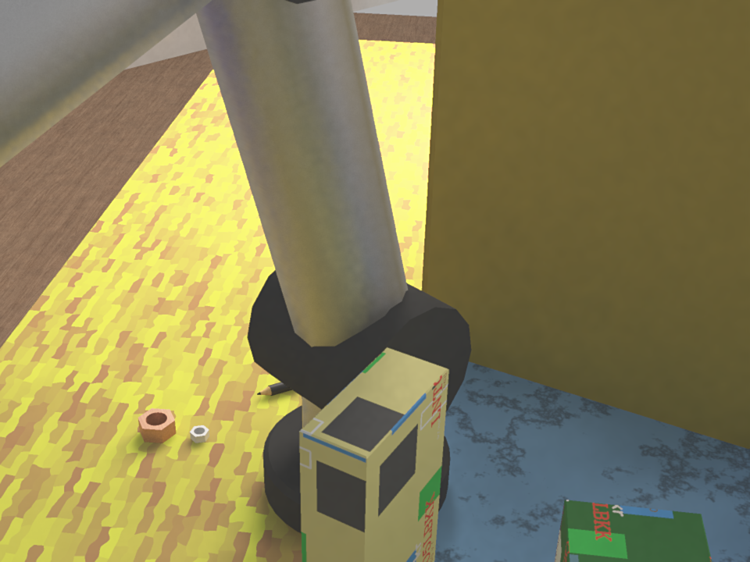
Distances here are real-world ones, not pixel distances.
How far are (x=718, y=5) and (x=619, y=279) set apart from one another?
0.221 meters

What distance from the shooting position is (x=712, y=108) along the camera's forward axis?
26.78 inches

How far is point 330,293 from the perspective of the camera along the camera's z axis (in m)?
0.594

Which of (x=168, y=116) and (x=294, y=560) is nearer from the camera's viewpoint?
(x=294, y=560)

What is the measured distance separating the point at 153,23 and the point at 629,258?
450 millimetres

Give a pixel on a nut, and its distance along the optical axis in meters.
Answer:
[157,425], 0.772 meters

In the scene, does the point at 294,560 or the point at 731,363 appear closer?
the point at 294,560

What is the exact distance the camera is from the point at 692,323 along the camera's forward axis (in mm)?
760

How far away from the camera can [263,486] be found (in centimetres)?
73.5

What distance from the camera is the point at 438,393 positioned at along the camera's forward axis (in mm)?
540

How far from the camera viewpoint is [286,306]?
0.655 meters

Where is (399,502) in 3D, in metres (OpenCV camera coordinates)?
(0.013, 0.119, 0.534)

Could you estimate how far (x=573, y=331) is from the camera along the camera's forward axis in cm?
81.4

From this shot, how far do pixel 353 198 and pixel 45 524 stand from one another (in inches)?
13.36

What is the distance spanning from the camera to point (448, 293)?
2.812 ft

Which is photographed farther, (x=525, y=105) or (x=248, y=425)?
(x=248, y=425)

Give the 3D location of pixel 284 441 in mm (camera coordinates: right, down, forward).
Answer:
(-66, 118, 726)

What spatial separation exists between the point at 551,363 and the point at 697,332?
5.07 inches
